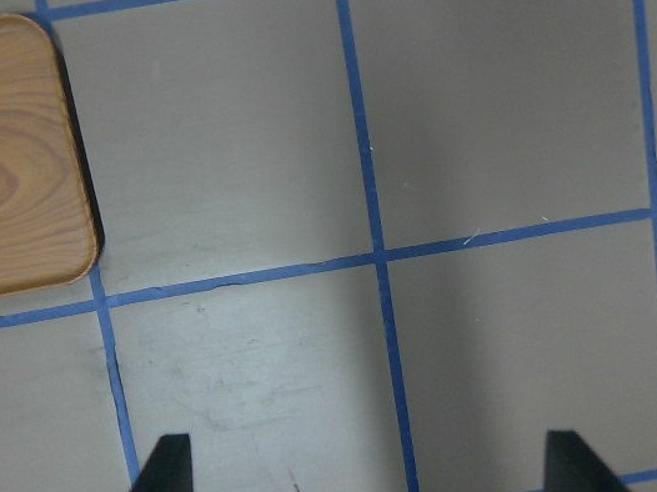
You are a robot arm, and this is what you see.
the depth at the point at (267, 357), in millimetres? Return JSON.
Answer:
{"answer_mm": 501}
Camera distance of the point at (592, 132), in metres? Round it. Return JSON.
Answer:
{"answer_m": 0.49}
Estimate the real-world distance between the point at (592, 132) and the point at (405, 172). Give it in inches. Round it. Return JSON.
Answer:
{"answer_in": 6}
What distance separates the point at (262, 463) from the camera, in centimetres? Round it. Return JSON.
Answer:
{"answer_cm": 51}
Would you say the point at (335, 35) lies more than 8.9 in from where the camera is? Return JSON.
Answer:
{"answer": true}
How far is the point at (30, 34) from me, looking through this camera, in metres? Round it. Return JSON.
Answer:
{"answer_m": 0.46}
